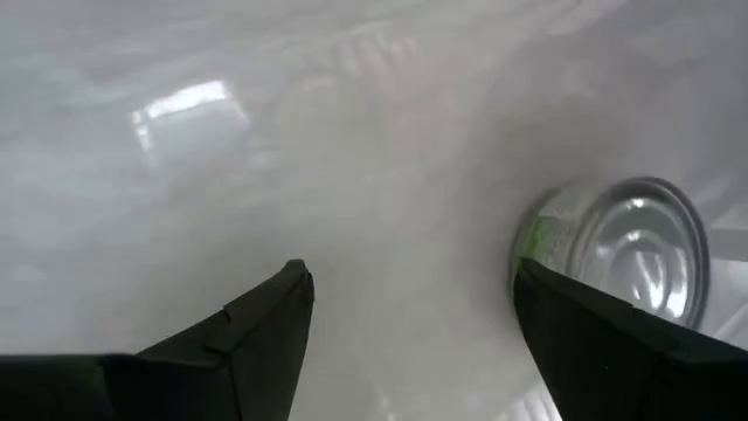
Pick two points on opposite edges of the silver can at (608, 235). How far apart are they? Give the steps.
True size ≈ 7.9 cm
Edges: (528, 214), (709, 262)
Size in the image = √((709 − 528)² + (262 − 214)²) = 187 px
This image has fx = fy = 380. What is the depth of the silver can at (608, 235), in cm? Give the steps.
Depth = focal length × true size / size in the image = 380 × 7.9 / 187 = 16.1 cm
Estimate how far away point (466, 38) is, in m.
0.153
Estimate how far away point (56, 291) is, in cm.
10.6
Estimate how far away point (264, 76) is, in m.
0.125
